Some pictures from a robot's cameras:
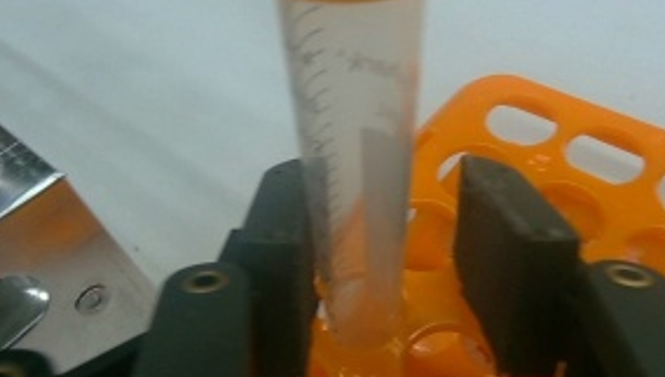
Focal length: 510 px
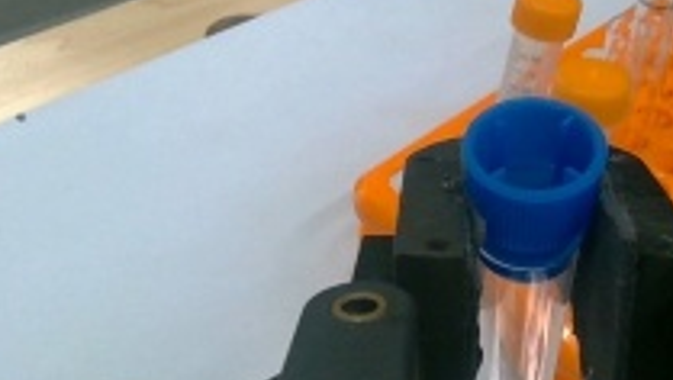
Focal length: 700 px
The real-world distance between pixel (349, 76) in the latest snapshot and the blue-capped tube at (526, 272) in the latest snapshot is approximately 320 mm.
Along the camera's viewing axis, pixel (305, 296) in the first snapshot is 77 mm out.
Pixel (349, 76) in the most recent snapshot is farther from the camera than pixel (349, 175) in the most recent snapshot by 60 mm.
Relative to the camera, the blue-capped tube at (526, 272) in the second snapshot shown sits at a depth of 92 mm.
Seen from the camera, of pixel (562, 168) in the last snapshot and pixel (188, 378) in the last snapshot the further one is pixel (188, 378) in the last snapshot.
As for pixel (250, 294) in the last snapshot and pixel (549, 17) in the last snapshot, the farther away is pixel (250, 294) in the last snapshot.
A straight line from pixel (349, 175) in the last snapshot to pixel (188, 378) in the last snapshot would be 124 mm long.
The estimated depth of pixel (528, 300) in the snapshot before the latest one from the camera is 72 mm.
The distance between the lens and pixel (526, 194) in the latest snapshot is 85 mm.
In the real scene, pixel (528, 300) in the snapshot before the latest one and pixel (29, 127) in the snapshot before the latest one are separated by 242 mm, point to point.
